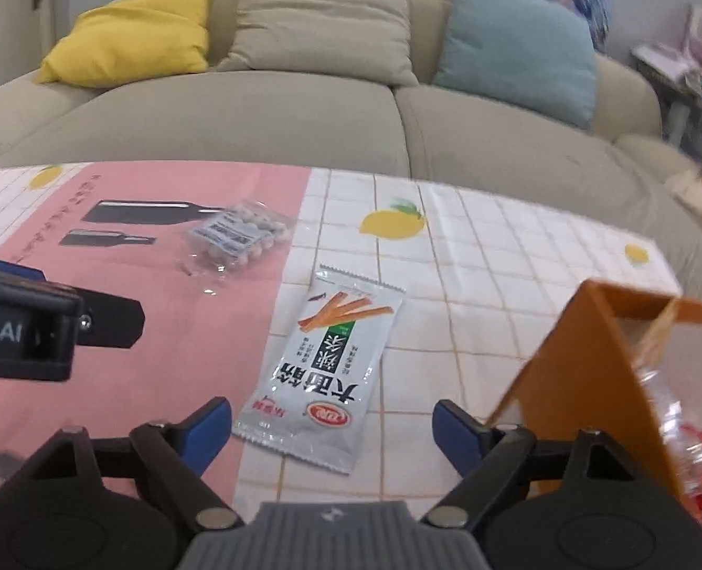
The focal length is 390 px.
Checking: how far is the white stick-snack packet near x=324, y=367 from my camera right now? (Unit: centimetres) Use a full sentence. The white stick-snack packet near x=324, y=367 has a depth from the camera of 21.2 centimetres.
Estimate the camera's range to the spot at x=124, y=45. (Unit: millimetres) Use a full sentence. The spot at x=124, y=45 has a depth from the camera of 675 millimetres.
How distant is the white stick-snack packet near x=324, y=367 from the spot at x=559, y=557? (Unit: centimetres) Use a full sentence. The estimated distance from the white stick-snack packet near x=324, y=367 to the spot at x=559, y=557 is 17.7 centimetres.
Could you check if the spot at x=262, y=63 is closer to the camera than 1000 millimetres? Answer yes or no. yes
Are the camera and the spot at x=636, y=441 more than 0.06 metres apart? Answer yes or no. yes
